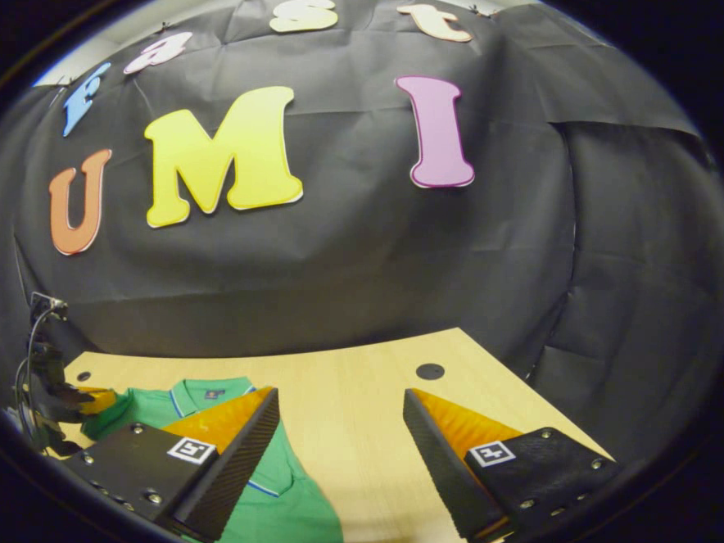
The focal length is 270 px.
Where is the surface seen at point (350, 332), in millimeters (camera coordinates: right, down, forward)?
(-23, 153, 564)

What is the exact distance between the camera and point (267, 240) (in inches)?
18.83

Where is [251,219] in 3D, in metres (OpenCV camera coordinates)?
(-0.211, -0.115, 0.469)

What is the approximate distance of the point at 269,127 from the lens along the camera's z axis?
441mm

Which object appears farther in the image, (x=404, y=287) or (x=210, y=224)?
(x=404, y=287)

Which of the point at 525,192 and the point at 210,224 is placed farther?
the point at 525,192

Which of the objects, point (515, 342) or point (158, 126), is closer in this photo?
point (158, 126)

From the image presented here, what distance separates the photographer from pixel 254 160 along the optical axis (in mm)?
449

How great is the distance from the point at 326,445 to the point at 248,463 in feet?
0.91

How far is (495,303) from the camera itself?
23.44 inches

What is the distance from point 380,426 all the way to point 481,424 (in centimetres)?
28.9

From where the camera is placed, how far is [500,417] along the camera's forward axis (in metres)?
0.29

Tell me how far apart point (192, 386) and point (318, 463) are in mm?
312

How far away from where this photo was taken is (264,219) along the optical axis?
1.547 feet

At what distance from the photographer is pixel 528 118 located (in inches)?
19.82

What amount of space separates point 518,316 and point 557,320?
20.1 cm

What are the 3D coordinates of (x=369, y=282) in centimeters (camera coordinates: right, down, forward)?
(1.6, 2.5, 53.6)

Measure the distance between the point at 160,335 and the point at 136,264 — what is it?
0.655ft

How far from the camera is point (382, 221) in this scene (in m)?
0.50

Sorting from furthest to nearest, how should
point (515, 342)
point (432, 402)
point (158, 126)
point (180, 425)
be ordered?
point (515, 342), point (158, 126), point (432, 402), point (180, 425)

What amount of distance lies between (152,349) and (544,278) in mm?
1045

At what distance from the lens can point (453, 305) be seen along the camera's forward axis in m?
0.59

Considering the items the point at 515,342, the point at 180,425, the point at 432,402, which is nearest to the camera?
the point at 180,425
